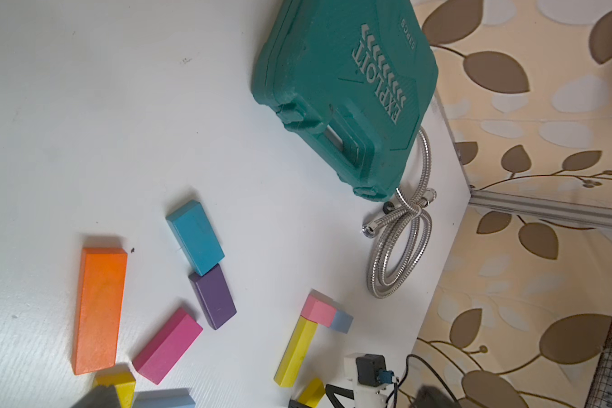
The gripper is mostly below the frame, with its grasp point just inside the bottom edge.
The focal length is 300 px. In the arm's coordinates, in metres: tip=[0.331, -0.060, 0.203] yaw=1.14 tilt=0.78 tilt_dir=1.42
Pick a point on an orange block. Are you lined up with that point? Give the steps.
Orange block: at (103, 261)
Going straight down, the gripper lands at: (98, 253)
Error right in the image ≈ 0.002 m
Error up in the image ≈ -0.006 m
Image right, in the arm's axes = (cos(yaw), sin(yaw)) = (cos(1.14), sin(1.14)) = (0.418, 0.909)
Image up, in the arm's axes = (-sin(yaw), cos(yaw)) = (-0.909, 0.418)
Move = error right · image right + error up · image up = 0.002 · (0.418, 0.909) + (-0.006) · (-0.909, 0.418) = (0.006, -0.001) m
New position = tip + move = (0.331, -0.060) + (0.006, -0.001) = (0.337, -0.061) m
Length of the move = √(0.006² + (-0.001)²) = 0.006 m
Lined up (within 0.02 m)? 0.006 < 0.02, so yes
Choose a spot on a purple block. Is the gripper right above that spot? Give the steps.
Purple block: at (211, 288)
Going straight down, the gripper lands at: (98, 253)
Error right in the image ≈ 0.092 m
Error up in the image ≈ -0.057 m
Image right, in the arm's axes = (cos(yaw), sin(yaw)) = (cos(1.14), sin(1.14)) = (0.418, 0.909)
Image up, in the arm's axes = (-sin(yaw), cos(yaw)) = (-0.909, 0.418)
Move = error right · image right + error up · image up = 0.092 · (0.418, 0.909) + (-0.057) · (-0.909, 0.418) = (0.090, 0.060) m
New position = tip + move = (0.331, -0.060) + (0.090, 0.060) = (0.421, 0.000) m
Length of the move = √(0.090² + 0.060²) = 0.108 m
Lined up (within 0.02 m)? 0.108 ≥ 0.02, so no
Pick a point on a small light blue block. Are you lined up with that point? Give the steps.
Small light blue block: at (187, 220)
Going straight down, the gripper lands at: (98, 253)
Error right in the image ≈ 0.071 m
Error up in the image ≈ 0.012 m
Image right, in the arm's axes = (cos(yaw), sin(yaw)) = (cos(1.14), sin(1.14)) = (0.418, 0.909)
Image up, in the arm's axes = (-sin(yaw), cos(yaw)) = (-0.909, 0.418)
Move = error right · image right + error up · image up = 0.071 · (0.418, 0.909) + 0.012 · (-0.909, 0.418) = (0.019, 0.070) m
New position = tip + move = (0.331, -0.060) + (0.019, 0.070) = (0.350, 0.010) m
Length of the move = √(0.019² + 0.070²) = 0.073 m
Lined up (within 0.02 m)? 0.073 ≥ 0.02, so no
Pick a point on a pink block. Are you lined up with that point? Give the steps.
Pink block: at (172, 341)
Going straight down, the gripper lands at: (98, 253)
Error right in the image ≈ 0.048 m
Error up in the image ≈ -0.091 m
Image right, in the arm's axes = (cos(yaw), sin(yaw)) = (cos(1.14), sin(1.14)) = (0.418, 0.909)
Image up, in the arm's axes = (-sin(yaw), cos(yaw)) = (-0.909, 0.418)
Move = error right · image right + error up · image up = 0.048 · (0.418, 0.909) + (-0.091) · (-0.909, 0.418) = (0.103, 0.006) m
New position = tip + move = (0.331, -0.060) + (0.103, 0.006) = (0.434, -0.054) m
Length of the move = √(0.103² + 0.006²) = 0.103 m
Lined up (within 0.02 m)? 0.103 ≥ 0.02, so no
